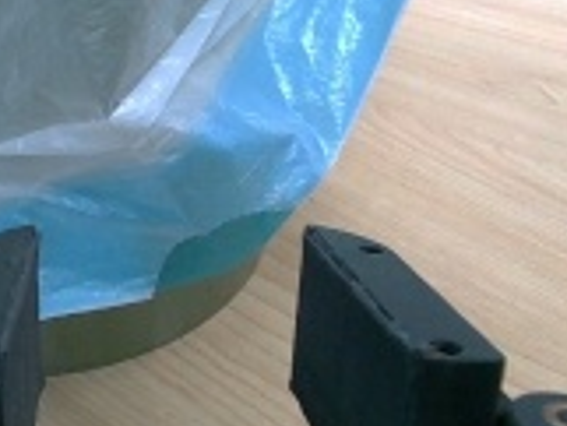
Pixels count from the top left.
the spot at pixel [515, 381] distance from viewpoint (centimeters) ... 22.9
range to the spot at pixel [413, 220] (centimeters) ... 28.8
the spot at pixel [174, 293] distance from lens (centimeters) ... 22.2
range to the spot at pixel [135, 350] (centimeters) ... 22.2
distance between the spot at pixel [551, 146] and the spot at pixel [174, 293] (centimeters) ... 18.0
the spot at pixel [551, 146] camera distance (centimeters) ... 33.3
